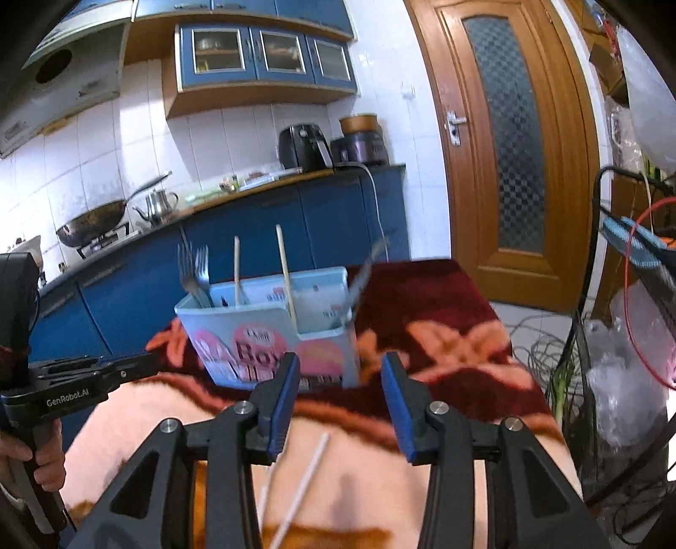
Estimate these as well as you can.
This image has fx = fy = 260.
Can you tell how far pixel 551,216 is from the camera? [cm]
90.4
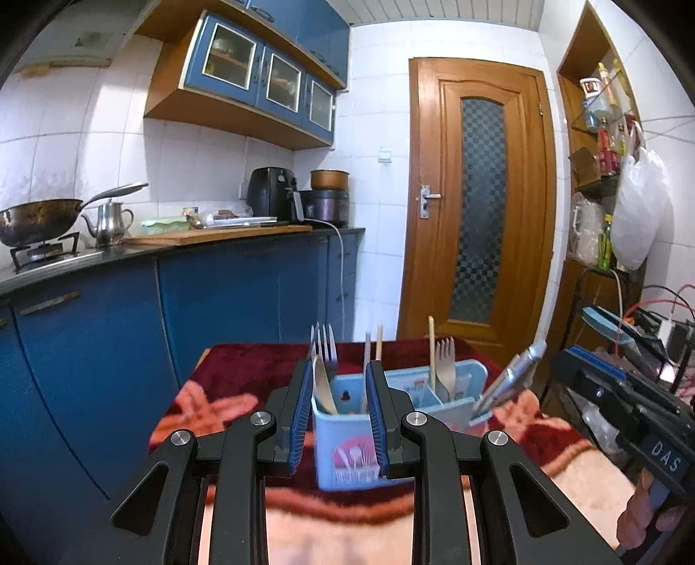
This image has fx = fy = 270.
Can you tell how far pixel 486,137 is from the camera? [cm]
111.0
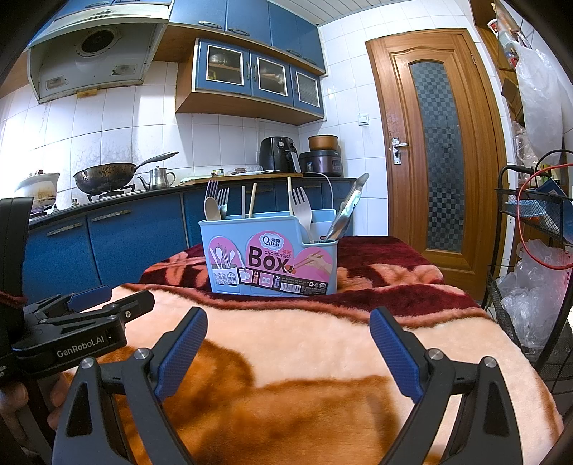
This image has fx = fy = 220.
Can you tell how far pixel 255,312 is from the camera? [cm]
24.9
